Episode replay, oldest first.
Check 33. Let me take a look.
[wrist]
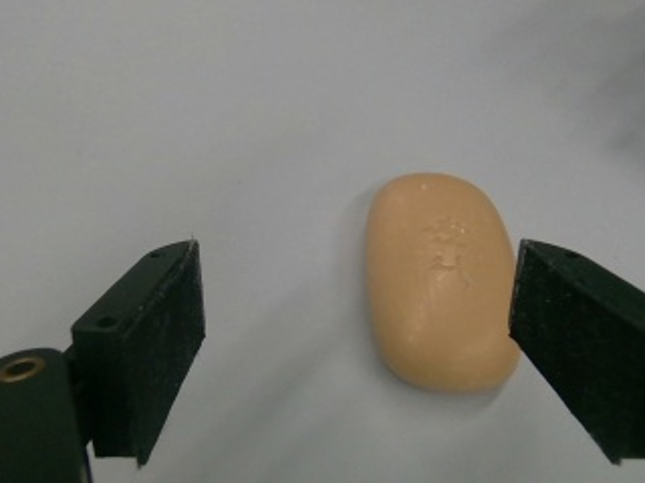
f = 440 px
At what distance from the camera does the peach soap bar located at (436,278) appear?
approx. 6.1 in
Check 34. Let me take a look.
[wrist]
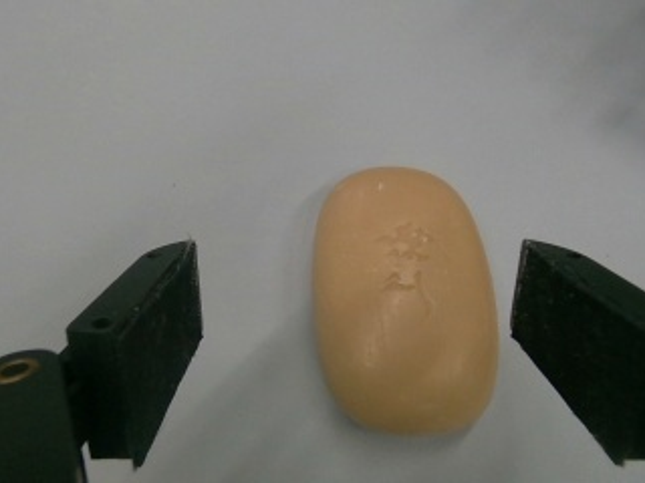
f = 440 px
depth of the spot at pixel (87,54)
approx. 8.3 in
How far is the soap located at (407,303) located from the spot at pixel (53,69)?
approx. 7.8 in
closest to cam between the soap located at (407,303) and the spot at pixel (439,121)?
the soap located at (407,303)
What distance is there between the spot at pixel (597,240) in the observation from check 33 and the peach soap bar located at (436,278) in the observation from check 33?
approx. 3.7 in
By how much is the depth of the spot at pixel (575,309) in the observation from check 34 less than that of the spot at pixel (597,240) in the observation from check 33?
4.7 in
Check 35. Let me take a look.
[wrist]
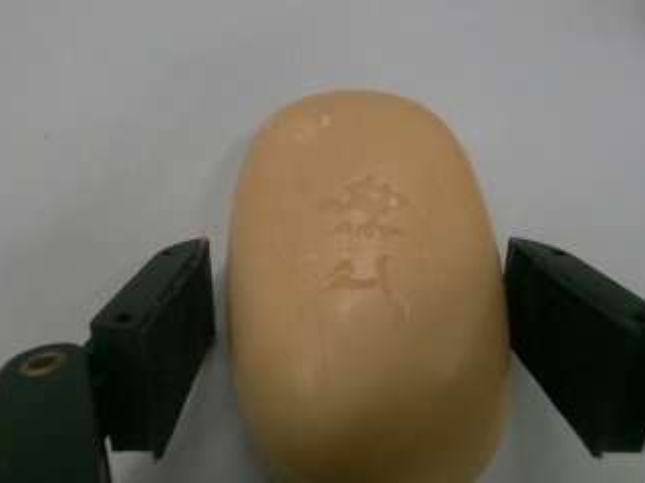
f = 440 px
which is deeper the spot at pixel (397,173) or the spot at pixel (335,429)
the spot at pixel (397,173)
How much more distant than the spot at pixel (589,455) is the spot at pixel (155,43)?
approx. 1.5 in
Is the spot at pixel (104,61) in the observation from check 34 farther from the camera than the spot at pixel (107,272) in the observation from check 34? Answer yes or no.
yes
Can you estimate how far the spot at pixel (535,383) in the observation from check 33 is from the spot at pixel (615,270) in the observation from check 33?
approx. 2.7 in
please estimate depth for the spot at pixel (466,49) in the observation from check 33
approx. 10.6 in
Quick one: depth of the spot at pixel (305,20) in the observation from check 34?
approx. 9.0 in
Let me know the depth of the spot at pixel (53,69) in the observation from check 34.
approx. 8.1 in
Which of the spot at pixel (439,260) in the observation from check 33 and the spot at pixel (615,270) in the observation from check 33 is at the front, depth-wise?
the spot at pixel (439,260) in the observation from check 33
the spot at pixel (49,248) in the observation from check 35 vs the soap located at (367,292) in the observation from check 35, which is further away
the spot at pixel (49,248) in the observation from check 35
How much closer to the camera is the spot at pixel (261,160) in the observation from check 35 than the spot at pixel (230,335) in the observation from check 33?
2.5 in
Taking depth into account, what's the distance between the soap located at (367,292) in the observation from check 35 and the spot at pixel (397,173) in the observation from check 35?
approx. 1.1 in
